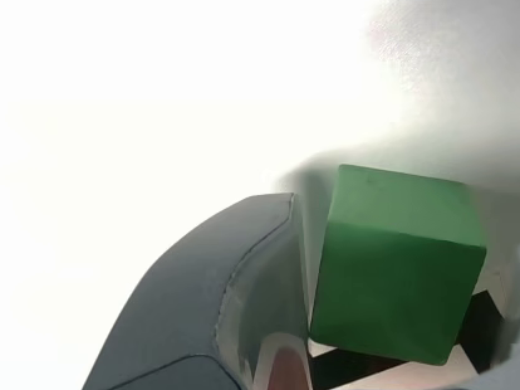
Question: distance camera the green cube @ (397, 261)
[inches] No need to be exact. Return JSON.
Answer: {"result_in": 5}

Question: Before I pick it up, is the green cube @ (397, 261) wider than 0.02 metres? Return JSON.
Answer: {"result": true}

